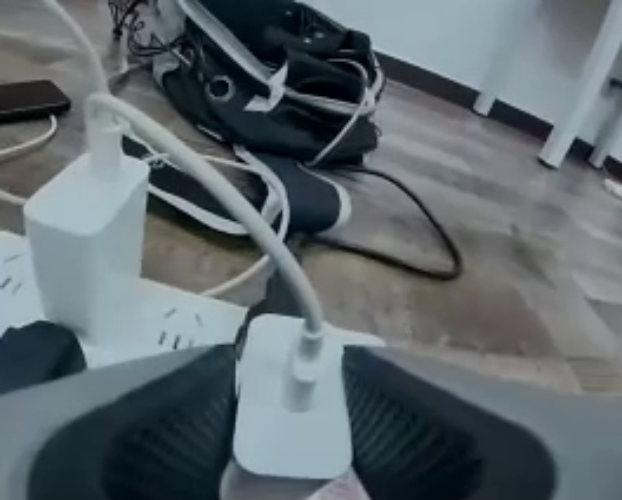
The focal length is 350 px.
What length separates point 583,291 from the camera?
0.393m

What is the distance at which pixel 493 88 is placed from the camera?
1318 mm

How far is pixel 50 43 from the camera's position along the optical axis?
18.36 inches

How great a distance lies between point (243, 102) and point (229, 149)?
0.176ft

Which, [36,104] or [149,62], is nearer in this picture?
[36,104]

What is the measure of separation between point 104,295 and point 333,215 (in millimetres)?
179

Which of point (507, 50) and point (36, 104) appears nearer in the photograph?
point (36, 104)

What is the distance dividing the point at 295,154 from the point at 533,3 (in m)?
1.458

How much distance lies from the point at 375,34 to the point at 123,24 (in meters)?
1.007

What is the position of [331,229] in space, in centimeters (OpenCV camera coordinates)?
(1.5, -1.5, 27.4)

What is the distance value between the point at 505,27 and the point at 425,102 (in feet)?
1.893

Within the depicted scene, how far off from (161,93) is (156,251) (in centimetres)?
31.7

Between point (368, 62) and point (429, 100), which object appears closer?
point (368, 62)

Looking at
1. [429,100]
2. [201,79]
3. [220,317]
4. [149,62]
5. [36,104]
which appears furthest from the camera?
[429,100]

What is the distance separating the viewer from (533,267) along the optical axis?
397 millimetres

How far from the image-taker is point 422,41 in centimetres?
123.5

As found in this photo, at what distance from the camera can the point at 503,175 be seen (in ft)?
2.240

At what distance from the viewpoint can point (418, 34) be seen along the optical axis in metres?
1.216

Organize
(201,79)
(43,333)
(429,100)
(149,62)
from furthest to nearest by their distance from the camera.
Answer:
(429,100) → (149,62) → (201,79) → (43,333)

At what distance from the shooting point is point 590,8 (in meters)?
1.092

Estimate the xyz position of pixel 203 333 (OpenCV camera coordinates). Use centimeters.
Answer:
(-4.9, 3.9, 16.1)

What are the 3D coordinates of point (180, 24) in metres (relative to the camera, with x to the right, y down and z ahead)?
(-0.166, -0.282, 0.376)

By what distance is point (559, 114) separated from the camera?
55.28 inches
